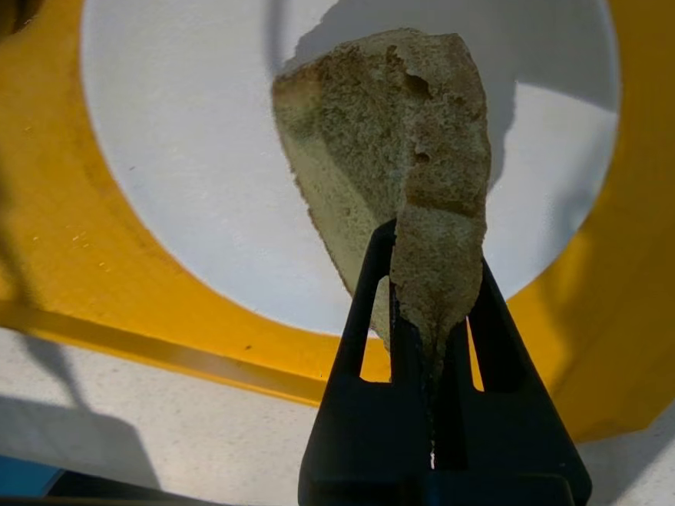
Query: The spot at 567,49 is how far from the camera?
(a) 562 millimetres
(b) 156 millimetres
(c) 296 millimetres
Result: b
Query: The spot at 172,432 is how far from the camera?
(a) 609 millimetres
(b) 133 millimetres
(c) 367 millimetres
(d) 221 millimetres
Result: c
Query: The spot at 518,71 is how far from the camera?
(a) 163 millimetres
(b) 346 millimetres
Result: a
Query: The spot at 632,311 is how far from the camera?
(a) 227 millimetres
(b) 145 millimetres
Result: a
Query: The spot at 609,418 is how far from the camera?
(a) 242 millimetres
(b) 139 millimetres
Result: a
